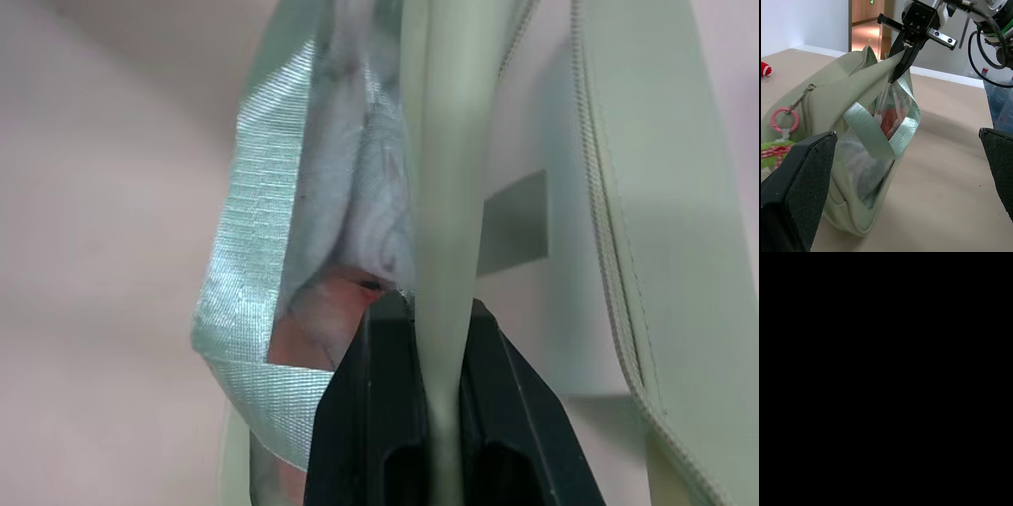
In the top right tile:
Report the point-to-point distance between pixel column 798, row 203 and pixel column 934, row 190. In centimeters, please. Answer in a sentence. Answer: Pixel column 798, row 203 and pixel column 934, row 190 sit about 27.4 cm from each other.
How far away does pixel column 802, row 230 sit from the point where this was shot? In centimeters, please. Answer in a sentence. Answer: Pixel column 802, row 230 sits 6.5 cm from the camera.
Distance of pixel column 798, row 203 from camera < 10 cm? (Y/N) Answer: Y.
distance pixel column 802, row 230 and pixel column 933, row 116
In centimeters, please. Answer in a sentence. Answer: Pixel column 802, row 230 and pixel column 933, row 116 sit about 45.1 cm from each other.
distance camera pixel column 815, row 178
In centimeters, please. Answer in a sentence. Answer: The camera is separated from pixel column 815, row 178 by 7.6 cm.
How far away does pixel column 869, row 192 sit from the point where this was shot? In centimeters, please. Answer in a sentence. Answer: The camera is separated from pixel column 869, row 192 by 23.1 cm.
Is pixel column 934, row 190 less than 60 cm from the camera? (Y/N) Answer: Y.
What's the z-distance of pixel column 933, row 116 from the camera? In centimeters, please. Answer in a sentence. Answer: Pixel column 933, row 116 lies at roughly 49.0 cm from the camera.
